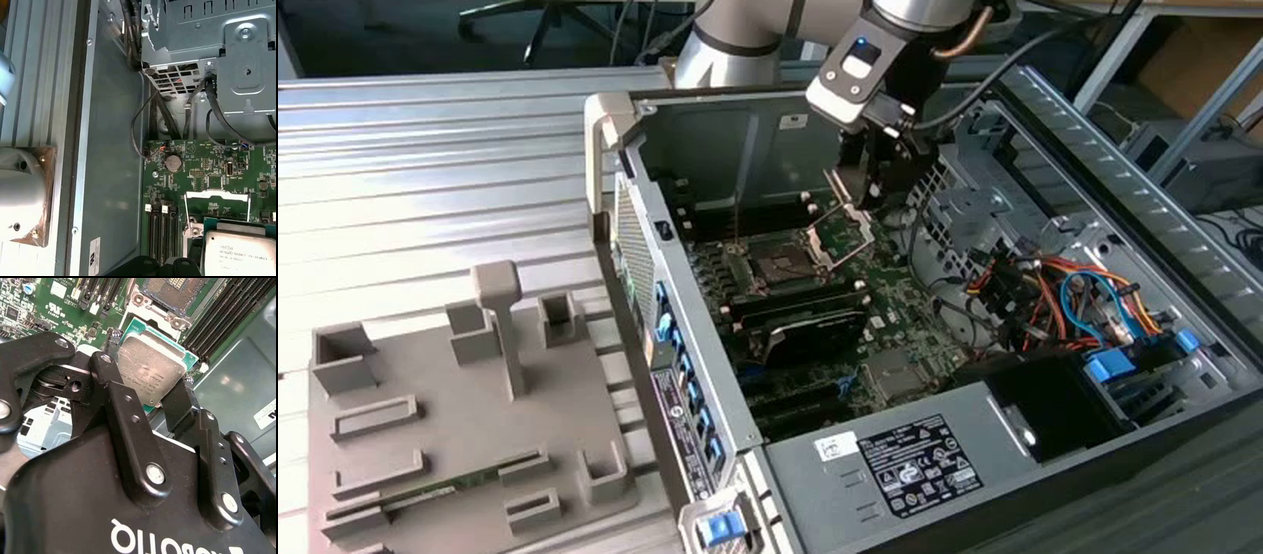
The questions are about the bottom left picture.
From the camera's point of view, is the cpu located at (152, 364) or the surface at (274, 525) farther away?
the cpu located at (152, 364)
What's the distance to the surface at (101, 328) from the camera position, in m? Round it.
0.24 m
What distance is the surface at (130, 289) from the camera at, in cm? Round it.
21 cm
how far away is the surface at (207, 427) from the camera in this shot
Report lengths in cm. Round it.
12 cm
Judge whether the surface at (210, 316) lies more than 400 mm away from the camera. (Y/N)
N
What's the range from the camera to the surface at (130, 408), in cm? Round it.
9 cm
